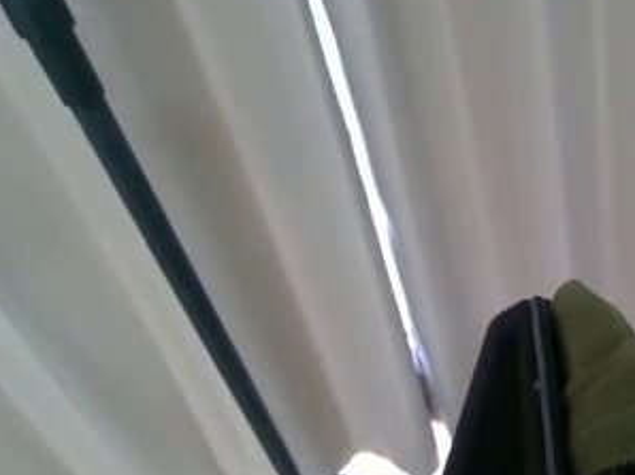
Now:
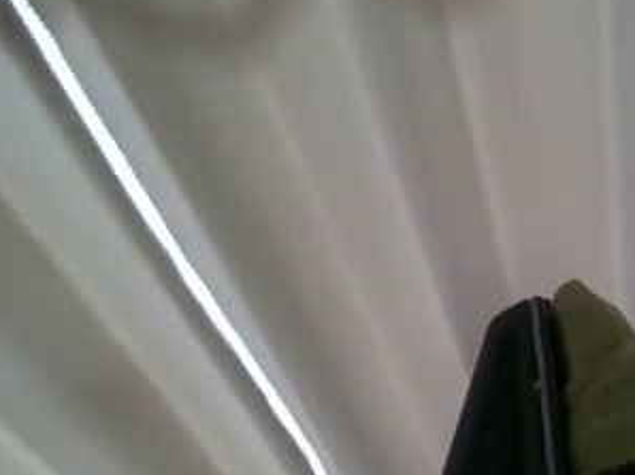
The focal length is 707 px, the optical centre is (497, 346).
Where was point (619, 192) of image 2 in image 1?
out of view
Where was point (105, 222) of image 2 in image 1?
out of view
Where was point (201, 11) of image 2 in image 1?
out of view
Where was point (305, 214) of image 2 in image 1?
out of view
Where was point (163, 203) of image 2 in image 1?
out of view
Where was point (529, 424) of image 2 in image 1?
on the gripper
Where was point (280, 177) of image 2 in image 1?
out of view
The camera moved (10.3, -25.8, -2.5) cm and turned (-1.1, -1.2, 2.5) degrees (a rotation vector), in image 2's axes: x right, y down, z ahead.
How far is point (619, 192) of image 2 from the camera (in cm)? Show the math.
Same point in image 1: out of view, so can't triangulate
Depth by eye ≈ 66.1 cm
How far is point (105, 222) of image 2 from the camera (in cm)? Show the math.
Same point in image 1: out of view, so can't triangulate
Depth by eye ≈ 53.7 cm
